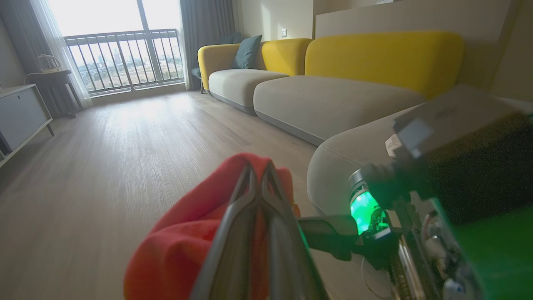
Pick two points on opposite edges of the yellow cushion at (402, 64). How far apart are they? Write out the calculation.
Real size ≈ 110.0 cm
Opposite edges: (305, 64), (460, 64)
Size in the image = 460 − 305 = 155 px
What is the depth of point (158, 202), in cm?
95.2
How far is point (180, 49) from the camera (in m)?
3.216
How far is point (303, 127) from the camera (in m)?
1.298
